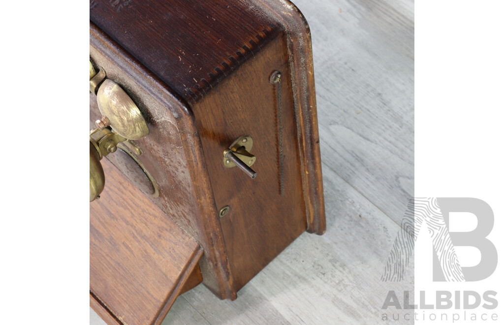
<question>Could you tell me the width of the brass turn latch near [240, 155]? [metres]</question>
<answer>0.040 m</answer>
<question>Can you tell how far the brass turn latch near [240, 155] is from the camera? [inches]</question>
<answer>49.2 in</answer>
